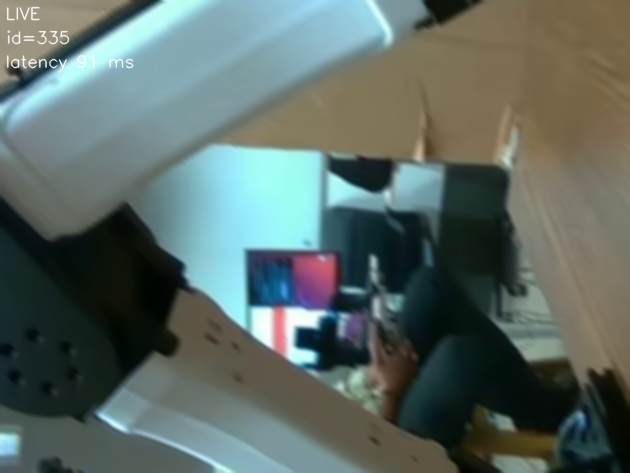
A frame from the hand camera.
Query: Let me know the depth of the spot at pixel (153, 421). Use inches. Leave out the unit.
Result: 14.6
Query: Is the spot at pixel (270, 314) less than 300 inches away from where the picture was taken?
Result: yep
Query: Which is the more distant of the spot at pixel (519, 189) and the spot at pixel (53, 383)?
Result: spot at pixel (519, 189)
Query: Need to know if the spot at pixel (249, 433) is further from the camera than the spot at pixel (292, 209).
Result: nope
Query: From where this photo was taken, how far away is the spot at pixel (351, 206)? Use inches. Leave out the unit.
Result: 141.8
